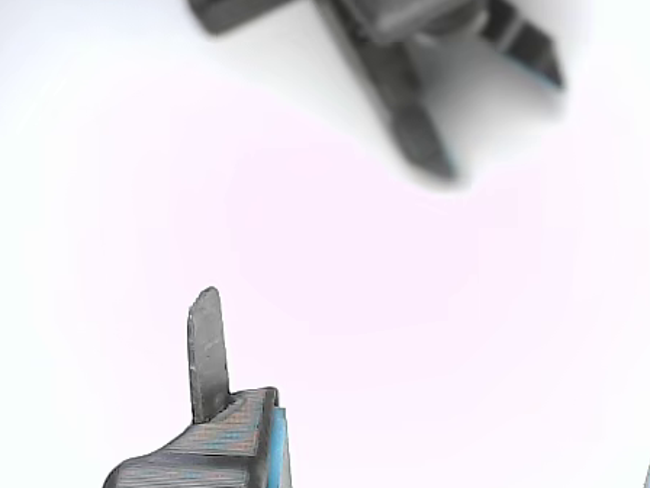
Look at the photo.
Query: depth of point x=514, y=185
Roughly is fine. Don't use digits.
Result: seventeen inches
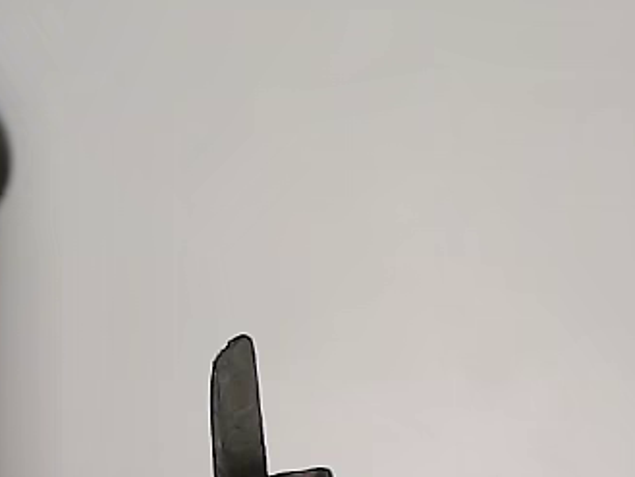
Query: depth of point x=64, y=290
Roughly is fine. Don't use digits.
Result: twelve inches
